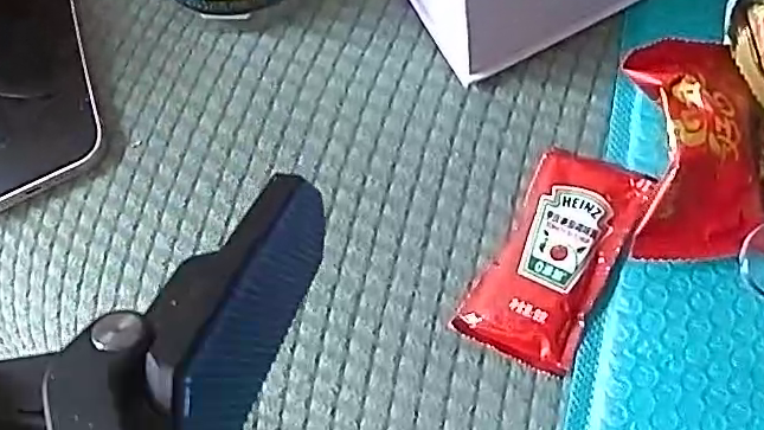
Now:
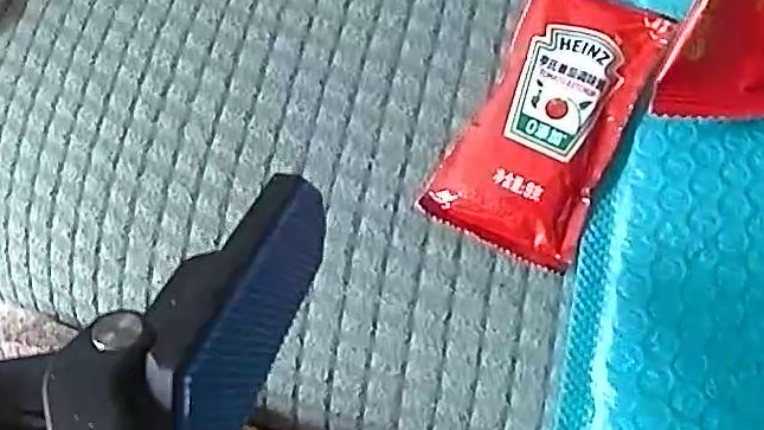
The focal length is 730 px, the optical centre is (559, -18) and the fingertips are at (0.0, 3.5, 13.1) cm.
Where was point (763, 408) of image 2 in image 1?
out of view
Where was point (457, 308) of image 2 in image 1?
[480, 403]
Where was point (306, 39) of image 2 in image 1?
[361, 194]
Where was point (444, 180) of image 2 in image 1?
[471, 306]
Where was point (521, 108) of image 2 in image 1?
[531, 251]
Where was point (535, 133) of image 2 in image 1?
[542, 271]
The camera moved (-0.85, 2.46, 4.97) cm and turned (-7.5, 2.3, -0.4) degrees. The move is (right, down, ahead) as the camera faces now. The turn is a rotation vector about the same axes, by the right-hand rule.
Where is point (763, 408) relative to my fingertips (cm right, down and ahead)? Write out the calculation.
Match in image 1: out of view, so can't triangulate
Depth ≈ 14.6 cm
Right of the camera ≈ 4.8 cm
Down from the camera ≈ 10.0 cm
Offset = (right, down, depth) - fingertips = (4.8, 10.0, 14.6) - (0.0, 3.5, 13.1) = (4.8, 6.5, 1.5) cm
Between the fingers? no
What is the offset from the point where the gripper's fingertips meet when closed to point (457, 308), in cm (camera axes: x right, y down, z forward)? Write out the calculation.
Match in image 1: (480, 403)
Lens distortion: too large to triangulate
Depth ≈ 15.6 cm
Right of the camera ≈ -2.3 cm
Down from the camera ≈ 7.6 cm
Offset = (right, down, depth) - fingertips = (-2.3, 7.6, 15.6) - (0.0, 3.5, 13.1) = (-2.3, 4.1, 2.5) cm
Between the fingers? no
